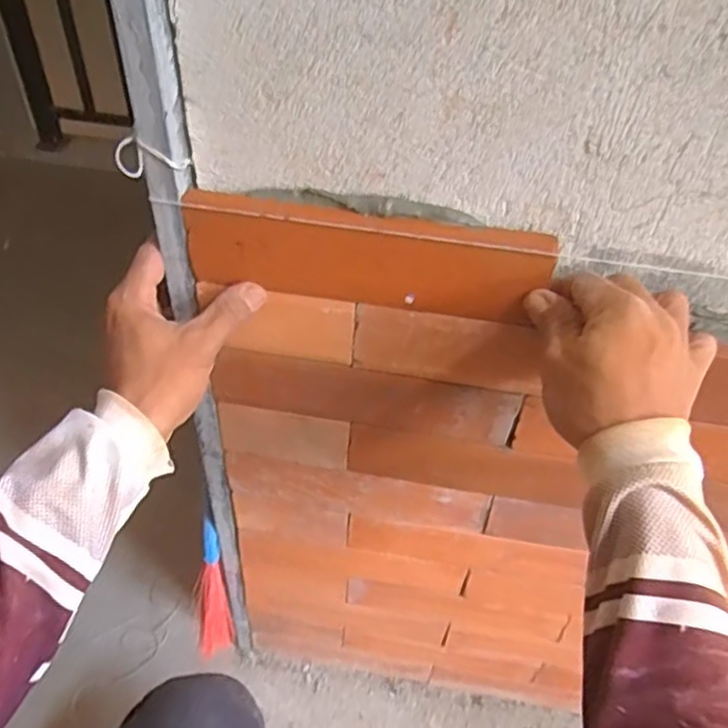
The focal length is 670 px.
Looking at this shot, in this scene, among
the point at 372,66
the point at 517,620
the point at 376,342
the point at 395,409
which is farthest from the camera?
the point at 517,620

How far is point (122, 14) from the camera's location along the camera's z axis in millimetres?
335

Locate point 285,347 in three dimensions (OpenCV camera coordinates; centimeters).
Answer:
(-5.5, -1.2, 47.2)

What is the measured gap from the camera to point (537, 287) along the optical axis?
1.337ft

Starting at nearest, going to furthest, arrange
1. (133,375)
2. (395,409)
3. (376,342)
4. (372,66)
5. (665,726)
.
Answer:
(665,726) < (372,66) < (133,375) < (376,342) < (395,409)

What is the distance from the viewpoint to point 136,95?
36.5cm

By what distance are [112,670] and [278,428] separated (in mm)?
519

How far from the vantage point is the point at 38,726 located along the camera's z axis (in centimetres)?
80.5

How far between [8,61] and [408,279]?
57.83 inches

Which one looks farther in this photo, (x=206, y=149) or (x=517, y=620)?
(x=517, y=620)

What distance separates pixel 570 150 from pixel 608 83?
3.9 centimetres

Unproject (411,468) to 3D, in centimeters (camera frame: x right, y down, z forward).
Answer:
(4.0, 8.7, 56.0)

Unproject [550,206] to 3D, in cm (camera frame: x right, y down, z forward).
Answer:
(11.1, -9.4, 40.1)

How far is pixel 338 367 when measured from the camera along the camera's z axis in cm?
49.6

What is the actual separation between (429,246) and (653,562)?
0.21 metres

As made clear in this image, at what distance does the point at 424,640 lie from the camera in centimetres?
78.8

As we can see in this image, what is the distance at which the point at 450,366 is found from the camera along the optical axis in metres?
0.47

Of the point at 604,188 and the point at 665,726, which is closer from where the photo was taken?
the point at 665,726

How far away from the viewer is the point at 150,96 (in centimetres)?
36.5

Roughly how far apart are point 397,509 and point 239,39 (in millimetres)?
400

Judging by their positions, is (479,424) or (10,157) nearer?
(479,424)

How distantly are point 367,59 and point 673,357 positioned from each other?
229 millimetres

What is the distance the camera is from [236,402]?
544mm
